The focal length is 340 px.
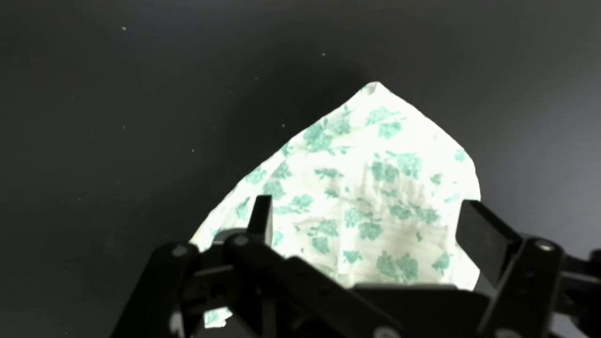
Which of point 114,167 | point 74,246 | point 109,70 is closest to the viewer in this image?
point 109,70

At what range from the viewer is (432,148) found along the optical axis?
0.669 feet

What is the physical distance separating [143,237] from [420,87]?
0.664ft

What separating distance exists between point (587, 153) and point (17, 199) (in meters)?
0.364

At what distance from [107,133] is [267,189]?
0.097 meters

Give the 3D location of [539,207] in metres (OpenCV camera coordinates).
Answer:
(0.166, 0.026, 0.241)

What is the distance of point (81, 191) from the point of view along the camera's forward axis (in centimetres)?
21.5

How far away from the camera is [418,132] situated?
0.659 ft

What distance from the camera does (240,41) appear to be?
0.179 metres

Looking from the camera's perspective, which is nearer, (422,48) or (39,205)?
(422,48)

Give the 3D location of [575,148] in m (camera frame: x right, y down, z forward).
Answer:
(0.175, -0.014, 0.221)

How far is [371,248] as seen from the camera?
221mm

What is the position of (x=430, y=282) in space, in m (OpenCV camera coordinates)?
(0.076, 0.067, 0.205)

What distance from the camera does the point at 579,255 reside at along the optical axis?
0.872ft

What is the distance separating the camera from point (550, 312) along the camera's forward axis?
7.9 cm

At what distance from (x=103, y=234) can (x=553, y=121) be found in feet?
0.975

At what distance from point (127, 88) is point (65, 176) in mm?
73

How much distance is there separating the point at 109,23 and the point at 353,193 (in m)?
0.159

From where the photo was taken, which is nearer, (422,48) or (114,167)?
(422,48)

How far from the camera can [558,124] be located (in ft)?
0.696

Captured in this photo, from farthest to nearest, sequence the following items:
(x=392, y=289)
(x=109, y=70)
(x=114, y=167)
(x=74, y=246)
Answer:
(x=74, y=246), (x=114, y=167), (x=109, y=70), (x=392, y=289)

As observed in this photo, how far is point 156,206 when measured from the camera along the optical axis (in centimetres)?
22.3
